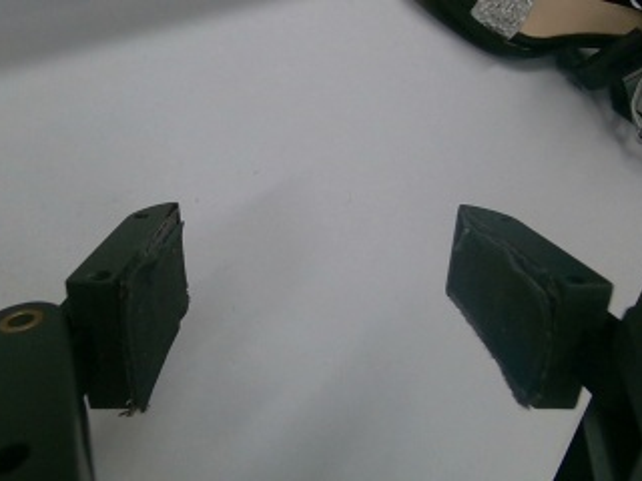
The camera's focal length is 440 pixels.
I'd like the distance from the camera to the held sandal at x=566, y=25. (in centimetres) No need to be exact. Don't use digits.
twenty-nine centimetres
Is point x=279, y=221 out past 8 centimetres from the camera?
yes
What is the depth separation between point x=77, y=291 and point x=512, y=73, the farther of the two in centimetres? No need to be exact. Don't use digits.
twenty-two centimetres
Depth estimate for point x=149, y=283, please. (in centimetres) No need to be exact. Don't use digits.
eight centimetres
Tell me how far into the scene point x=366, y=65 sits, measured from the camera. (in centimetres) No need to be exact. Don't use digits.
twenty-two centimetres
Which is further into the scene, point x=19, y=77 or point x=279, y=129?
point x=279, y=129
